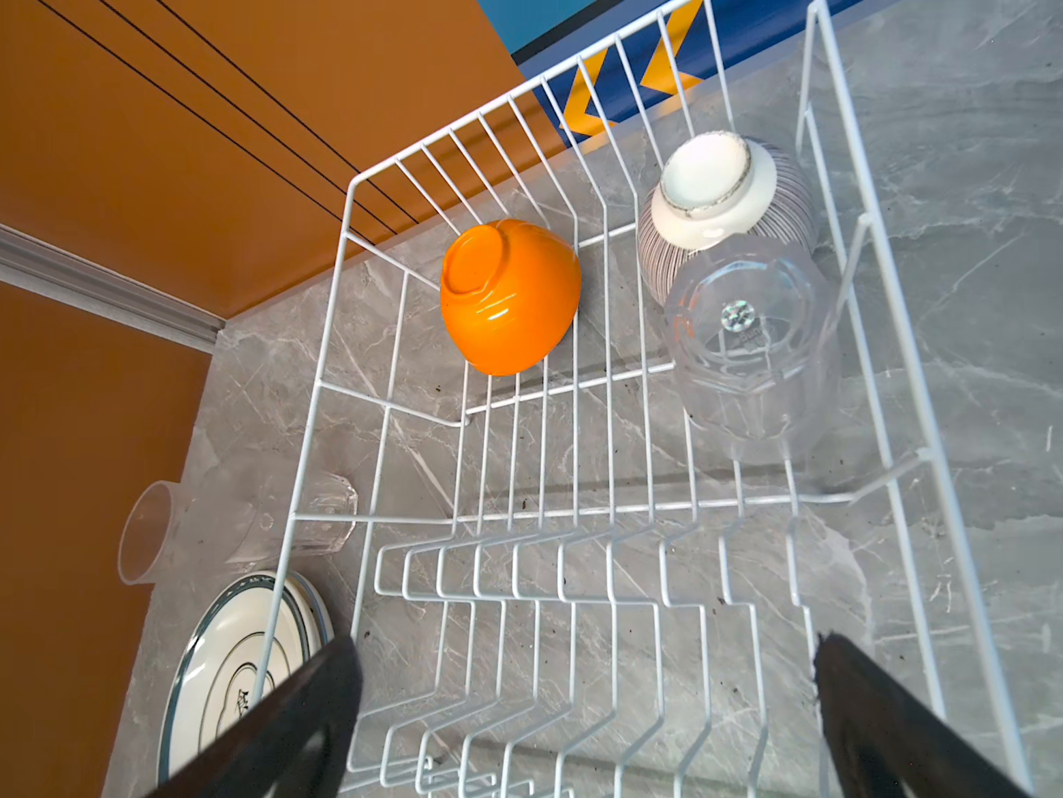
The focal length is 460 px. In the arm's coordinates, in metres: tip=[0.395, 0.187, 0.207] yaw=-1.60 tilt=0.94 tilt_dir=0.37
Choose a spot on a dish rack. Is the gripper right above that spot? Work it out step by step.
Dish rack: at (585, 509)
Going straight down, the gripper lands at: (745, 612)
Offset right in the image ≈ -0.094 m
Offset up in the image ≈ 0.058 m
Image right, in the arm's axes = (cos(yaw), sin(yaw)) = (cos(-1.60), sin(-1.60)) = (-0.029, -1.000)
Image up, in the arm's axes = (-sin(yaw), cos(yaw)) = (1.000, -0.029)
Move = offset right × image right + offset up × image up = -0.094 × (-0.029, -1.000) + 0.058 × (1.000, -0.029) = (0.061, 0.092) m
Target = tip + move = (0.395, 0.187) + (0.061, 0.092) = (0.456, 0.279) m
Length of the move = √(0.061² + 0.092²) = 0.110 m
Lined up (within 0.02 m)? 0.110 ≥ 0.02, so no
